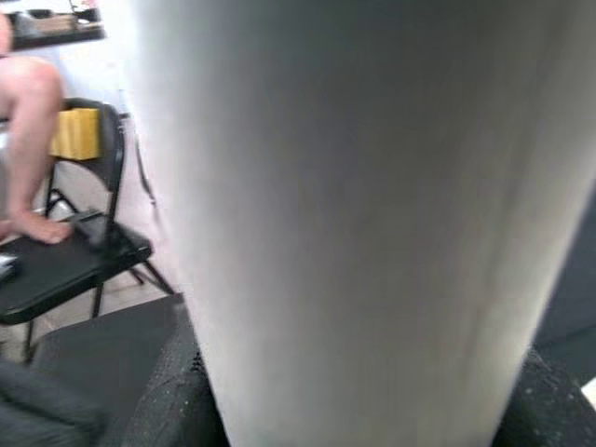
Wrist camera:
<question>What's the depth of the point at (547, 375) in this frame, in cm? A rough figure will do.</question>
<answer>7 centimeters</answer>
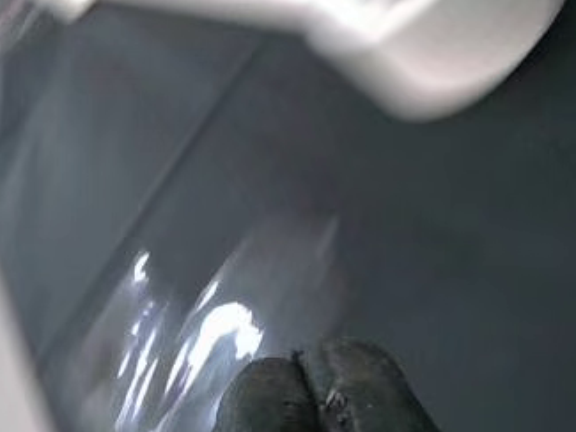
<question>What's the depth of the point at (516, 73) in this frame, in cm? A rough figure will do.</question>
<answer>19 centimeters</answer>
